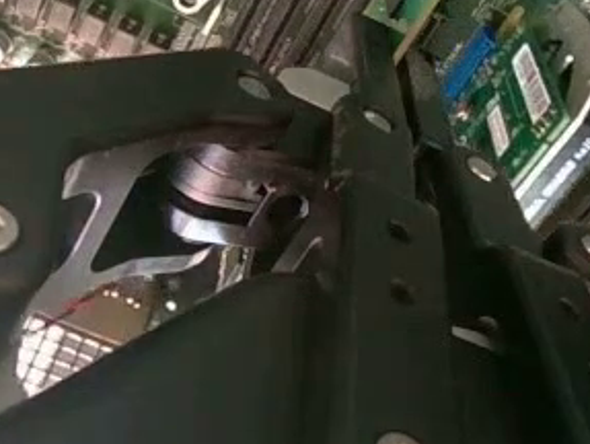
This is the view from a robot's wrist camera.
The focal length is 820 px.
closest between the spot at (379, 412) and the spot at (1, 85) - the spot at (379, 412)
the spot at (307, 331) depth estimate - 8.7 cm
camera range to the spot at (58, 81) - 9.8 cm
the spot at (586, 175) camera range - 27.2 cm
